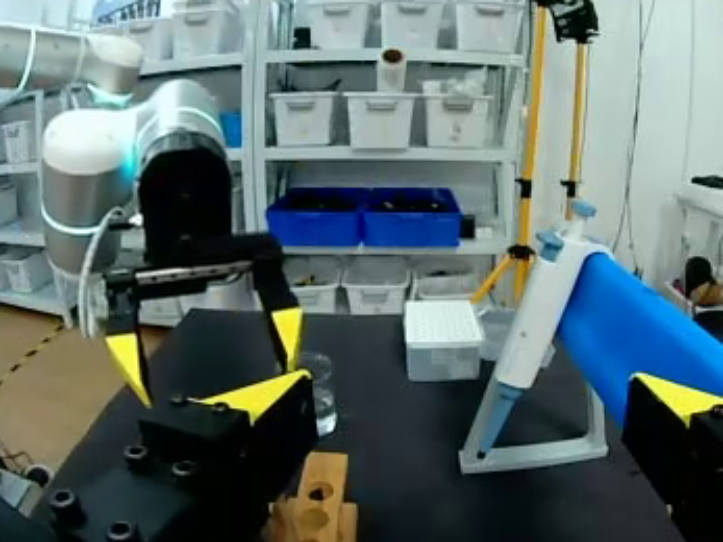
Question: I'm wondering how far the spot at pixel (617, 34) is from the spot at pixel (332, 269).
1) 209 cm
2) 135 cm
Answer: 1)

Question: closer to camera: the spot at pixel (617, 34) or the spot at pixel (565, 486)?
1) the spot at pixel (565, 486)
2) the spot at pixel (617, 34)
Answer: 1)

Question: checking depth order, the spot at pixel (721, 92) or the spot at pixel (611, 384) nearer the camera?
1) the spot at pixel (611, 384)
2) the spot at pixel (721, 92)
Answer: 1)

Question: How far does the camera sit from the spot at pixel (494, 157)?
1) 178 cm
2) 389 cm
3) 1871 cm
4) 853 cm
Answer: 1)

